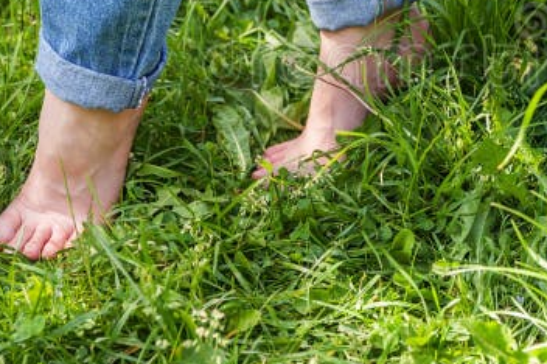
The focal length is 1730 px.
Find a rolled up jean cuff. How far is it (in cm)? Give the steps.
Pixel: (92, 83)
Edge pixels: (36, 70), (148, 92)
Size in the image = √((148 - 36)² + (92 - 70)²) = 114 px
True size ≈ 12.5 cm
Depth = focal length · true size / size in the image = 1730 · 12.5 / 114 = 189.7 cm
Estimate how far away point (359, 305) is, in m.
1.876
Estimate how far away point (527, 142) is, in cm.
203.6
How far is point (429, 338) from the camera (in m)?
1.815
